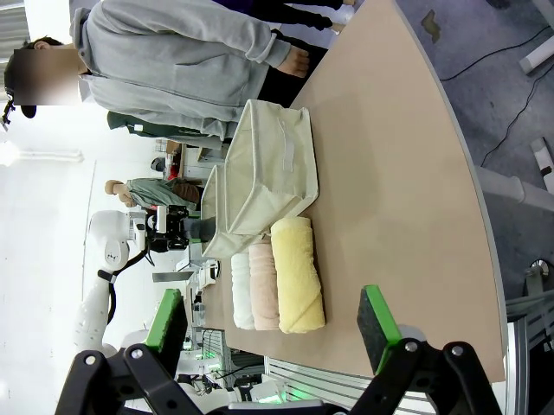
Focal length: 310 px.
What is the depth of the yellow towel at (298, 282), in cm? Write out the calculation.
Actual span ≈ 20.8 cm
Edges: (292, 218), (303, 332)
Span in pixels = sqrt((303 - 292)^2 + (332 - 218)^2) = 115 px
Distance from the camera = focal length * actual span / span in pixels = 310 * 20.8 / 115 = 56.1 cm
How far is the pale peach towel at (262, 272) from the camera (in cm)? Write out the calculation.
Actual span ≈ 20.8 cm
Edges: (260, 241), (266, 329)
Span in pixels = sqrt((266 - 260)^2 + (329 - 241)^2) = 88 px
Distance from the camera = focal length * actual span / span in pixels = 310 * 20.8 / 88 = 73.3 cm
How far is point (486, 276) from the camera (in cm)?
26.0
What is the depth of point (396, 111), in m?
0.404
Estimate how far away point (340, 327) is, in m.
0.494
